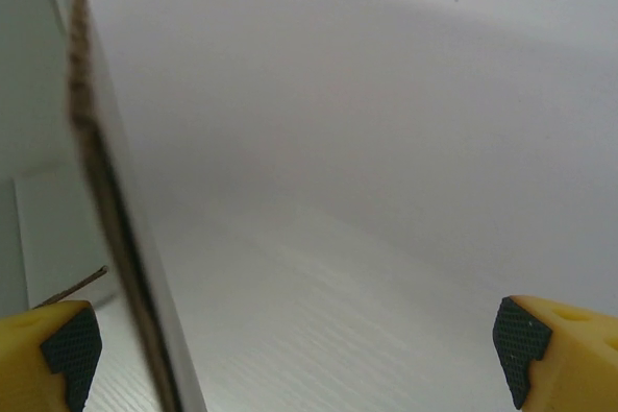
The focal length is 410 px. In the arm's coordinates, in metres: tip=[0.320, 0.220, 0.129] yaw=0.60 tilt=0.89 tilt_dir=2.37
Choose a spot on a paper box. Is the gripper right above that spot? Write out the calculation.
Paper box: pixel (116, 216)
Where the gripper would land: (354, 328)
Error right in the picture ≈ -0.141 m
Error up in the picture ≈ 0.065 m
Picture right, in the arm's axes = (cos(yaw), sin(yaw)) = (cos(0.60), sin(0.60)) = (0.825, 0.565)
Picture up, in the arm's axes = (-sin(yaw), cos(yaw)) = (-0.565, 0.825)
Move = error right · picture right + error up · picture up = -0.141 · (0.825, 0.565) + 0.065 · (-0.565, 0.825) = (-0.153, -0.026) m
New position = tip + move = (0.320, 0.220) + (-0.153, -0.026) = (0.167, 0.194) m
Distance to move = √((-0.153)² + (-0.026)²) = 0.155 m
Lined up (within 0.02 m)? 0.155 ≥ 0.02, so no
